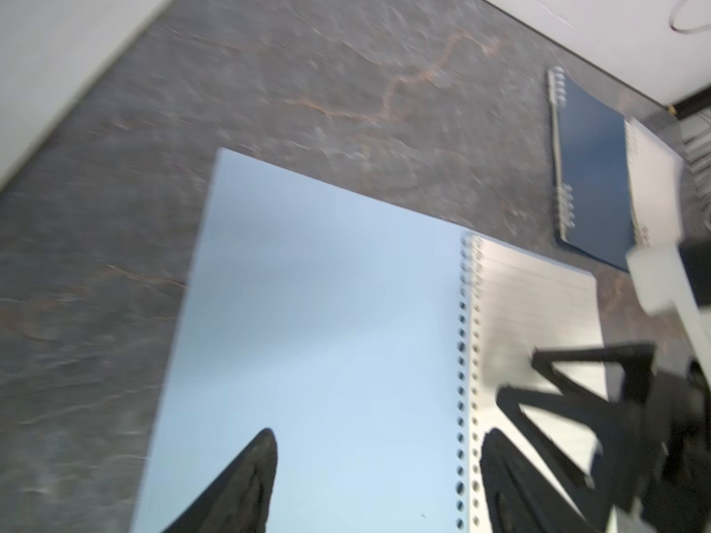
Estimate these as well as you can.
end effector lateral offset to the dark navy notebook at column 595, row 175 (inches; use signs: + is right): 10
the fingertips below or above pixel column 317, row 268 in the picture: below
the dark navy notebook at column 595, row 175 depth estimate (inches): 14
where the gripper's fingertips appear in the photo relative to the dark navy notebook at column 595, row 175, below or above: below
